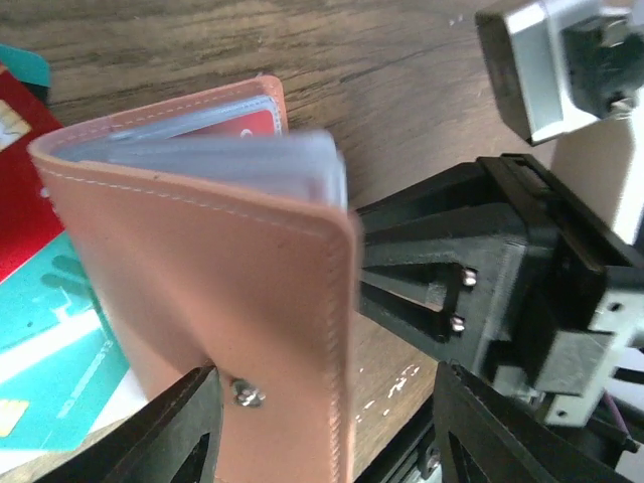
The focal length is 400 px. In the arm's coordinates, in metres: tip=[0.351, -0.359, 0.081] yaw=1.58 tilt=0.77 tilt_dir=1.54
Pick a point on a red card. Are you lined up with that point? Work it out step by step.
Red card: at (15, 201)
Spot straight below the gripper: (193, 282)
Offset right in the image ≈ -0.042 m
Offset up in the image ≈ 0.042 m
Image right, in the arm's axes = (cos(yaw), sin(yaw)) = (cos(1.58), sin(1.58)) = (-0.009, 1.000)
Image up, in the arm's axes = (-sin(yaw), cos(yaw)) = (-1.000, -0.009)
Move = offset right * image right + offset up * image up = -0.042 * (-0.009, 1.000) + 0.042 * (-1.000, -0.009) = (-0.042, -0.042) m
Goal = tip + move = (0.351, -0.359) + (-0.042, -0.042) = (0.309, -0.401) m
Distance to move = sqrt((-0.042)^2 + (-0.042)^2) = 0.059 m
Lined up (within 0.02 m)? 0.059 >= 0.02, so no
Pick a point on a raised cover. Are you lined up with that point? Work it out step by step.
Raised cover: at (201, 262)
Spot straight below the gripper: (193, 282)
Offset right in the image ≈ -0.020 m, ignoring height (the point only appears right of the landing spot because of the viewpoint)
Offset up in the image ≈ 0.036 m
Image right, in the arm's axes = (cos(yaw), sin(yaw)) = (cos(1.58), sin(1.58)) = (-0.009, 1.000)
Image up, in the arm's axes = (-sin(yaw), cos(yaw)) = (-1.000, -0.009)
Move = offset right * image right + offset up * image up = -0.020 * (-0.009, 1.000) + 0.036 * (-1.000, -0.009) = (-0.036, -0.020) m
Goal = tip + move = (0.351, -0.359) + (-0.036, -0.020) = (0.315, -0.379) m
Distance to move = sqrt((-0.036)^2 + (-0.020)^2) = 0.041 m
Lined up (within 0.02 m)? 0.041 >= 0.02, so no
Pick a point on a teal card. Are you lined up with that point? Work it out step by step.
Teal card: at (50, 342)
Spot straight below the gripper: (193, 282)
Offset right in the image ≈ -0.045 m
Offset up in the image ≈ 0.000 m
Image right, in the arm's axes = (cos(yaw), sin(yaw)) = (cos(1.58), sin(1.58)) = (-0.009, 1.000)
Image up, in the arm's axes = (-sin(yaw), cos(yaw)) = (-1.000, -0.009)
Move = offset right * image right + offset up * image up = -0.045 * (-0.009, 1.000) + 0.000 * (-1.000, -0.009) = (0.000, -0.045) m
Goal = tip + move = (0.351, -0.359) + (0.000, -0.045) = (0.351, -0.404) m
Distance to move = sqrt(0.000^2 + (-0.045)^2) = 0.045 m
Lined up (within 0.02 m)? 0.045 >= 0.02, so no
